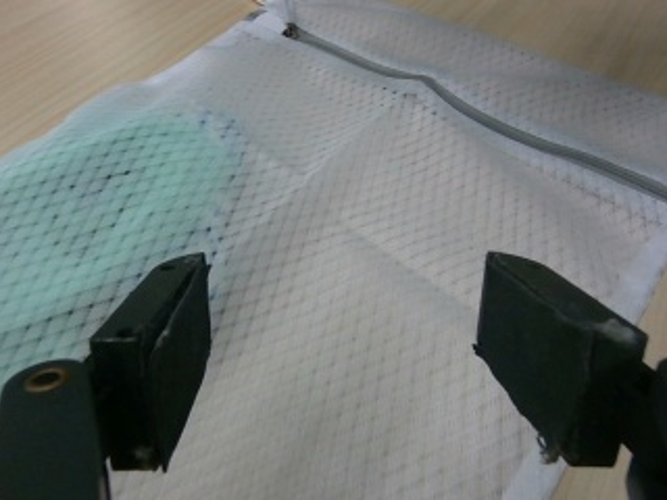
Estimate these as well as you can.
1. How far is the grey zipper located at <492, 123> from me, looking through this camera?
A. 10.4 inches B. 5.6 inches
A
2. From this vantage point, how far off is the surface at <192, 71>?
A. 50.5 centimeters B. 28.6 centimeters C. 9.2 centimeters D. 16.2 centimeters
B
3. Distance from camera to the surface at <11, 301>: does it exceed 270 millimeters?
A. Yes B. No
B
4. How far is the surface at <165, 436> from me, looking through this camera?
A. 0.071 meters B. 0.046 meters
A
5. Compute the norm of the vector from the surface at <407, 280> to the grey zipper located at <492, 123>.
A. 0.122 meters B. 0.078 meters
A
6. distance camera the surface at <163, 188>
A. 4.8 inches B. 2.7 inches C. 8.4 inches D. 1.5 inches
C
